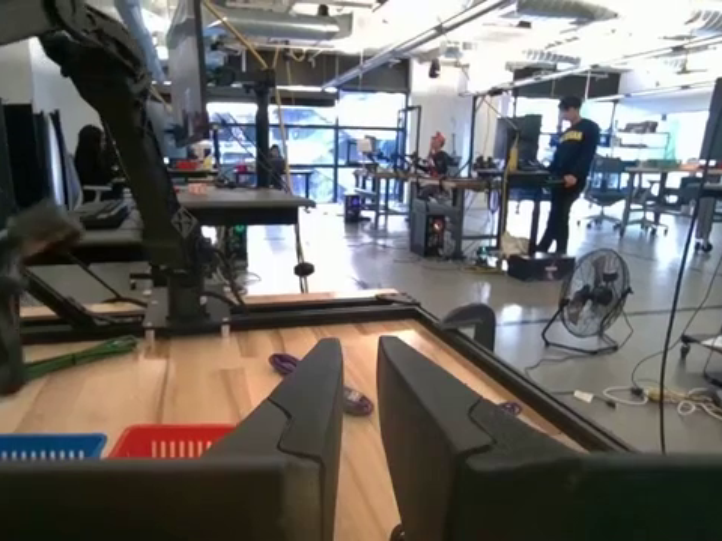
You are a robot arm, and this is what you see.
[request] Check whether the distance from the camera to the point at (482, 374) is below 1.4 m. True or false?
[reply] true
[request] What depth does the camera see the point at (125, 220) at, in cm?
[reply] 127.6 cm
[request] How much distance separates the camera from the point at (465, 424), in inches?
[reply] 2.7 in
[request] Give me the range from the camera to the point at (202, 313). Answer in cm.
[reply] 71.3 cm
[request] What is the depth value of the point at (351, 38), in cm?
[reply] 520.7 cm
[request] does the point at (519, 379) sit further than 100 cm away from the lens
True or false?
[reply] false
